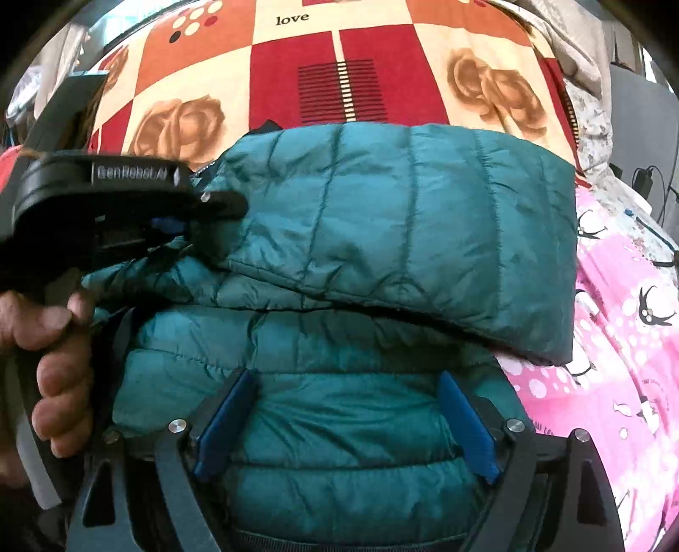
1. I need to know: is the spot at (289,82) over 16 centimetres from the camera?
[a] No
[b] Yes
[b] Yes
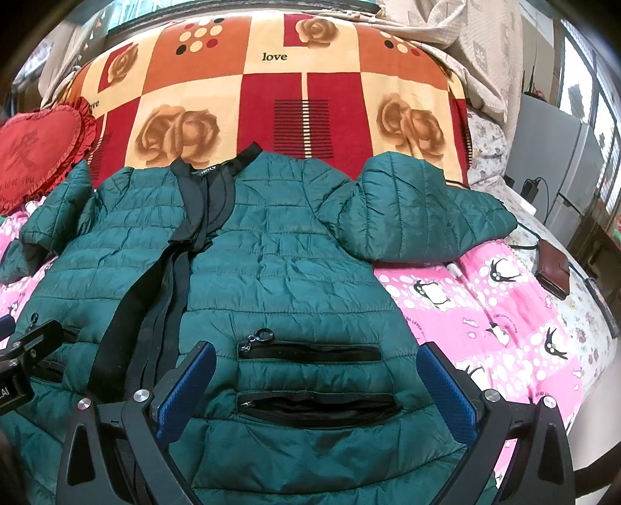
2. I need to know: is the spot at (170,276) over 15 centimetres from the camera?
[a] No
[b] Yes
[b] Yes
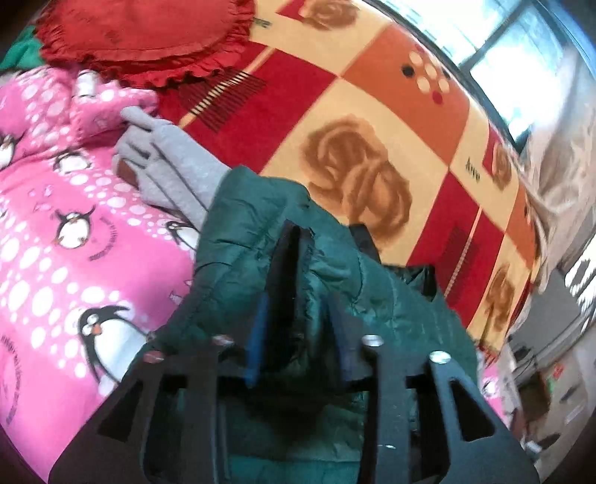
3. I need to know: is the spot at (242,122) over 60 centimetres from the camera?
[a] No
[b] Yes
[a] No
